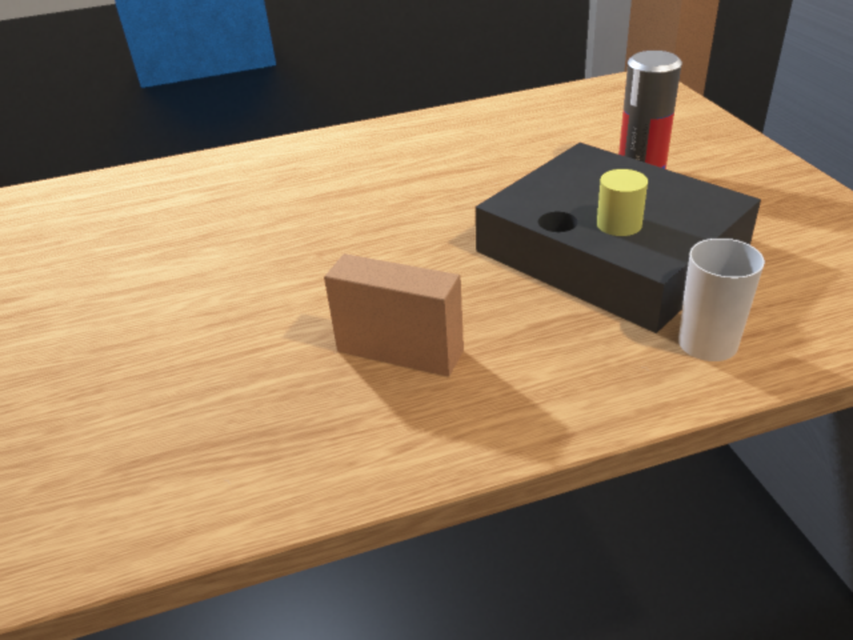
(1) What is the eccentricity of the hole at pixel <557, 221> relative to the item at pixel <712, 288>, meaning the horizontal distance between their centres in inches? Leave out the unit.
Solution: 6.4
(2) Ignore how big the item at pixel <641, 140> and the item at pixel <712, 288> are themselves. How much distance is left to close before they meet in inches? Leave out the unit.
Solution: 9.3
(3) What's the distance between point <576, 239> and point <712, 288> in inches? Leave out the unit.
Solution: 5.5
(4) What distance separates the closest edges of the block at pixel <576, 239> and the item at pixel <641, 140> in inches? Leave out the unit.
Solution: 1.3
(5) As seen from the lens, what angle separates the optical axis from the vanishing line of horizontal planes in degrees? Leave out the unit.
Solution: 39
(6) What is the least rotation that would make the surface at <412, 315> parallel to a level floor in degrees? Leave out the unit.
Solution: 90
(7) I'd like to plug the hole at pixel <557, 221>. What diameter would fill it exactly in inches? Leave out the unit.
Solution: 1.4
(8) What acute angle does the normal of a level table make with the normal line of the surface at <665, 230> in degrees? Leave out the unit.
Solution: 0
